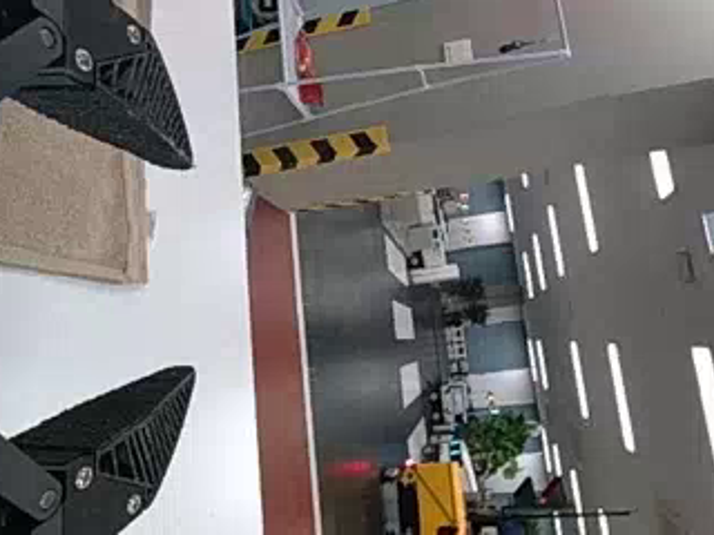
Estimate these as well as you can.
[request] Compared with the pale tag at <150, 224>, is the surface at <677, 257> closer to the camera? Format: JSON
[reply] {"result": false}
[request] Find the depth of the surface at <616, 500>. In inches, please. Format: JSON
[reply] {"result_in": 256.7}
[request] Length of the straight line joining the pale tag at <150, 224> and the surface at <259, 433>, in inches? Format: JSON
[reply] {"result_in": 82.4}
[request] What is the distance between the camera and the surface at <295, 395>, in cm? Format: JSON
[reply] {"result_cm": 285.1}
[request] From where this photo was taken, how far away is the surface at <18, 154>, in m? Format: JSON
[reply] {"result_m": 0.307}
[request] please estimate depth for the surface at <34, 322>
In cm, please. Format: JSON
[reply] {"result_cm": 31.6}
